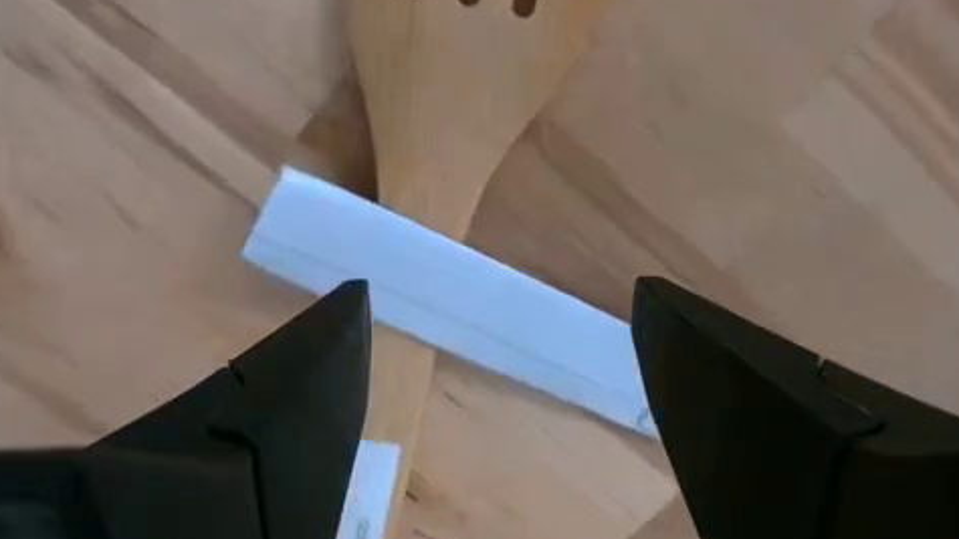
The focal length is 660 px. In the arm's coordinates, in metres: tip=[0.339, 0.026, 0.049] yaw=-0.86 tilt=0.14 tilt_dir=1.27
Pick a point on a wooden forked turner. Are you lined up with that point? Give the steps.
Wooden forked turner: at (469, 9)
Where the gripper would land: (509, 210)
Gap right in the image: about -0.010 m
Gap up in the image: about 0.048 m
Image right, in the arm's axes = (cos(yaw), sin(yaw)) = (cos(-0.86), sin(-0.86)) = (0.652, -0.758)
Image up, in the arm's axes = (-sin(yaw), cos(yaw)) = (0.758, 0.652)
Move = gap right * image right + gap up * image up = -0.010 * (0.652, -0.758) + 0.048 * (0.758, 0.652) = (0.030, 0.039) m
Target = tip + move = (0.339, 0.026) + (0.030, 0.039) = (0.369, 0.065) m
Length of the move = sqrt(0.030^2 + 0.039^2) = 0.049 m
Lined up (within 0.02 m)? 0.049 >= 0.02, so no
